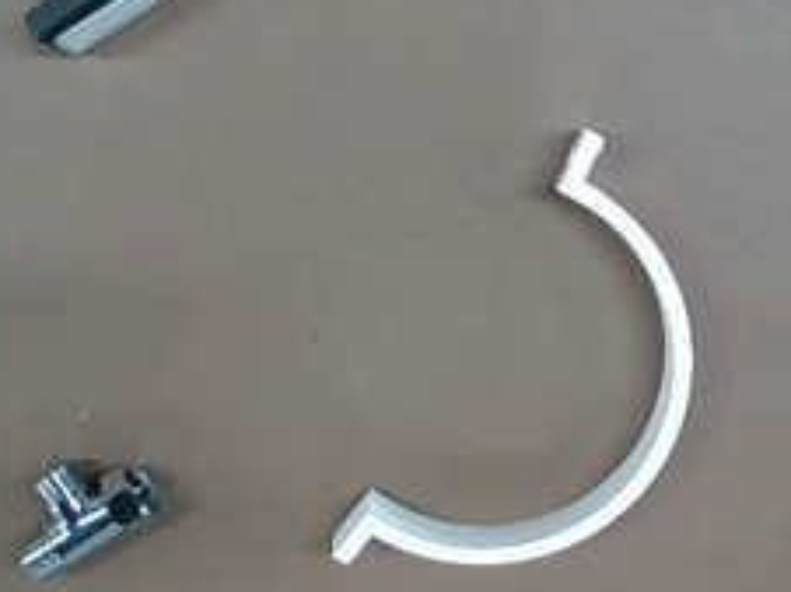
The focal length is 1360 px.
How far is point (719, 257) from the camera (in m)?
0.532
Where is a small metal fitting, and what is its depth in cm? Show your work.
Pixel: (96, 509)
Endpoints: (56, 466), (101, 549)
Apparent size = √((101 - 56)² + (549 - 466)²) = 94 px
Actual size ≈ 3.7 cm
Depth = focal length × actual size / apparent size = 1360 × 3.7 / 94 = 53.5 cm
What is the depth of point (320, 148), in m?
0.527
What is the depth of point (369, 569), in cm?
55.6
